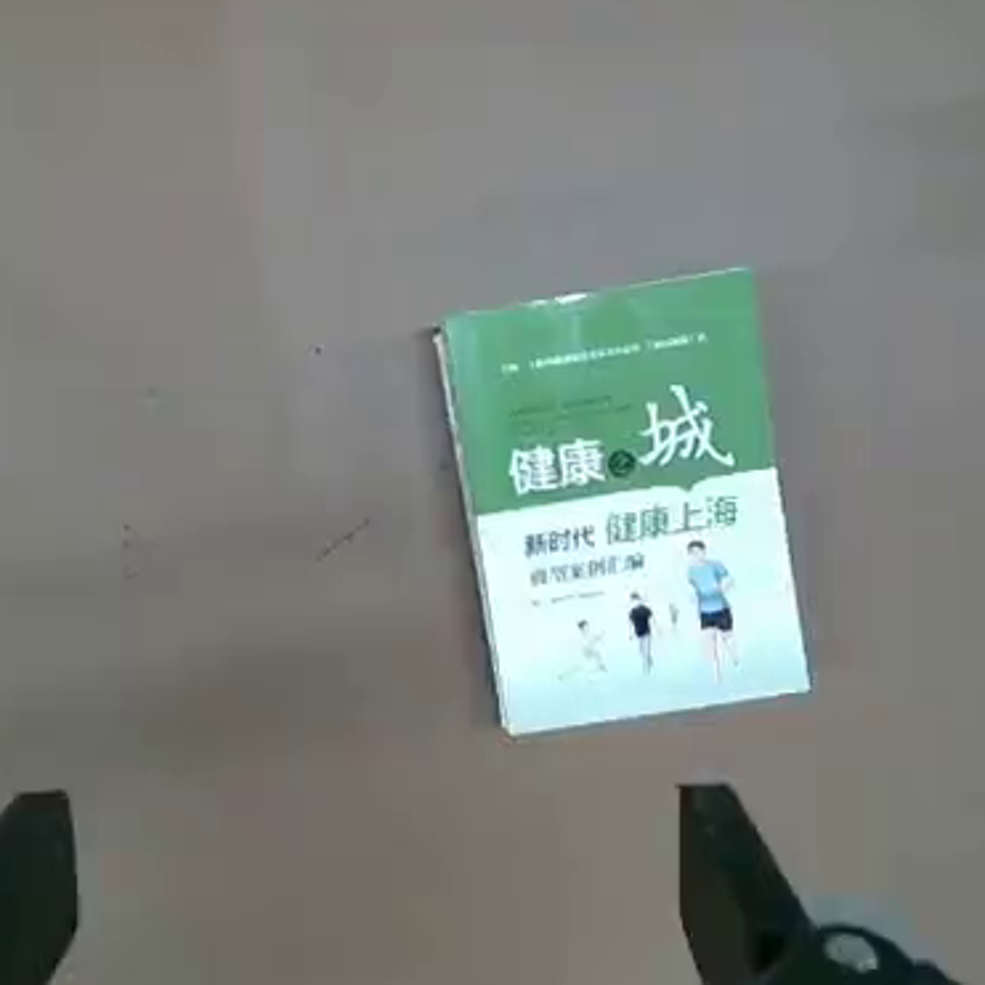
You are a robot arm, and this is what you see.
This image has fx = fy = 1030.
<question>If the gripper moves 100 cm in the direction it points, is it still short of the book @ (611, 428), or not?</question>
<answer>Nope.</answer>
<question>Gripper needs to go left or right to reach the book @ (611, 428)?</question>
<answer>Right.</answer>
